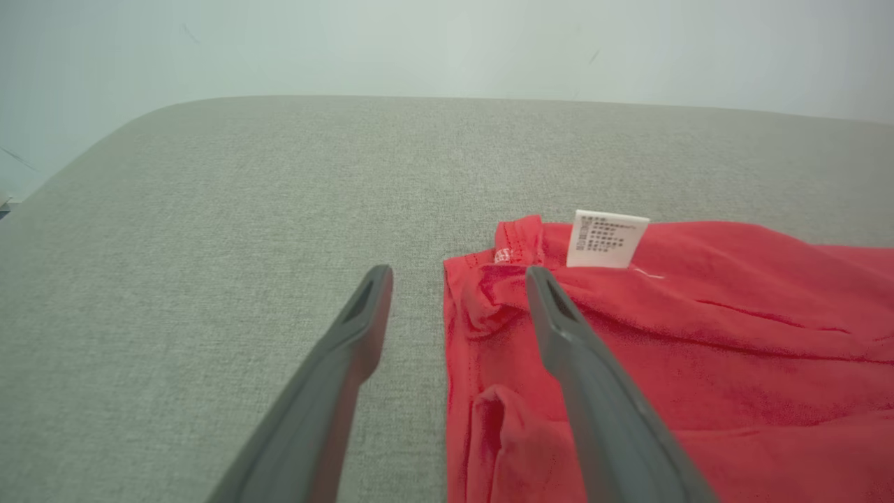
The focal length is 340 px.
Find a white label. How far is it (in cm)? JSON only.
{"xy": [605, 239], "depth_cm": 14.0}
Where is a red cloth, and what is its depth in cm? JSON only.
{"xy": [698, 362], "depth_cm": 14.6}
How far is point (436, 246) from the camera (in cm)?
19.1
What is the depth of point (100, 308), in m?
0.17
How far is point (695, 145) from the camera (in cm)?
28.4
